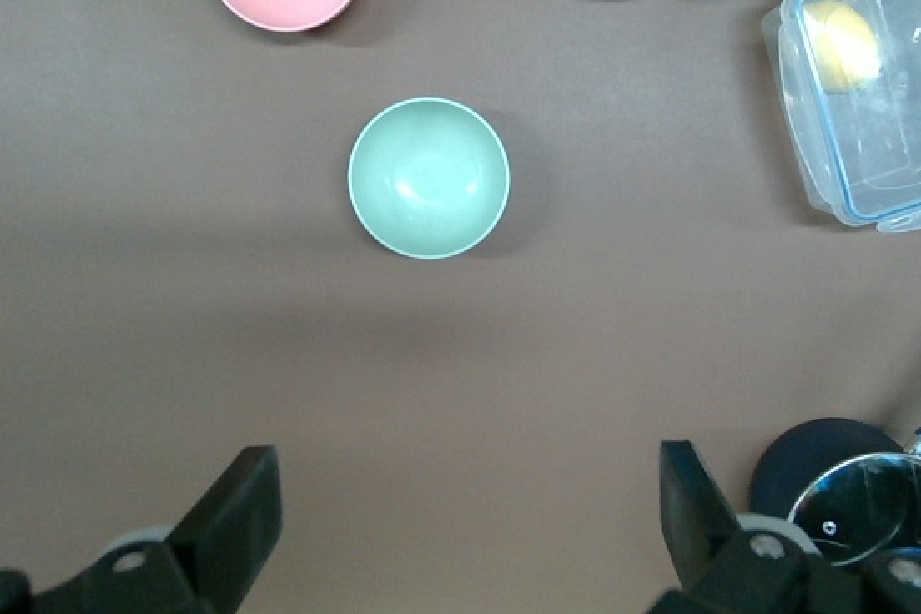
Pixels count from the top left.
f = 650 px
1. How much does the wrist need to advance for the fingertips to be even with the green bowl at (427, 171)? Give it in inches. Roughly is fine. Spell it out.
sixteen inches
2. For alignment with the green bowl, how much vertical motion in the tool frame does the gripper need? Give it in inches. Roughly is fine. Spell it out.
up: two inches
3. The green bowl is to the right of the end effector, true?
nope
